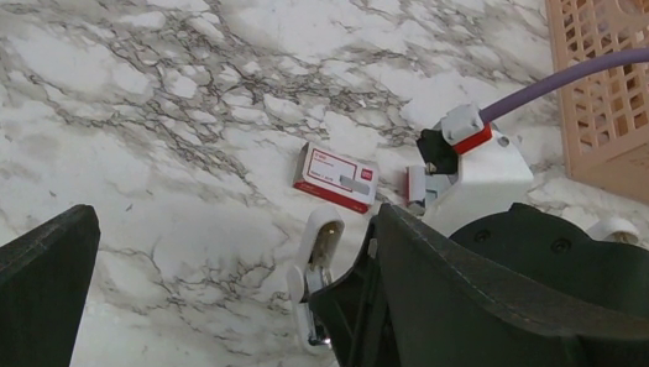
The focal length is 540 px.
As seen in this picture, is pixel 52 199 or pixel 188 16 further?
pixel 188 16

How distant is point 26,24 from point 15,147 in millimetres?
110

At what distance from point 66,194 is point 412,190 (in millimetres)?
287

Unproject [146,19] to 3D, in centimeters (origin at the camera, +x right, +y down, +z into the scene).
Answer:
(-15.7, -14.5, 44.9)

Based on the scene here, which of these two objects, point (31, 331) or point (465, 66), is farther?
point (465, 66)

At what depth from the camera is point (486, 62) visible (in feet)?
2.004

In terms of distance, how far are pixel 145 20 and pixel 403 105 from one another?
259 millimetres

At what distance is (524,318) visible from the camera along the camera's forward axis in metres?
0.078

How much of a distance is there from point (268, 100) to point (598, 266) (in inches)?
13.26

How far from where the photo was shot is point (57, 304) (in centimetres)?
11.4

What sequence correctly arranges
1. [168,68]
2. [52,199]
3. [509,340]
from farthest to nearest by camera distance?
1. [168,68]
2. [52,199]
3. [509,340]

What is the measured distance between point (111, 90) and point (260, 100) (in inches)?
5.02

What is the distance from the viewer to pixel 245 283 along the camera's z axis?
1.336 feet

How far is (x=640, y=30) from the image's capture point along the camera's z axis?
0.562m

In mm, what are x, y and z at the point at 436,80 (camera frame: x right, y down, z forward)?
(115, -107, 568)

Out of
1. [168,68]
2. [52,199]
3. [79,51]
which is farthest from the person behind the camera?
[168,68]

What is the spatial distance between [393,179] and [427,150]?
8.26 inches

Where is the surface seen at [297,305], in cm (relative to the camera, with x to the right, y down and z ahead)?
(-2.2, 9.2, 40.9)

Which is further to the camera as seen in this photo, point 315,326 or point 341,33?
point 341,33

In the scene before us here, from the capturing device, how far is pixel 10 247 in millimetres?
103

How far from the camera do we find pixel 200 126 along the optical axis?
0.436 metres

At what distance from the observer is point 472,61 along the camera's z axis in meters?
0.602

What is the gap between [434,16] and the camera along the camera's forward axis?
603mm
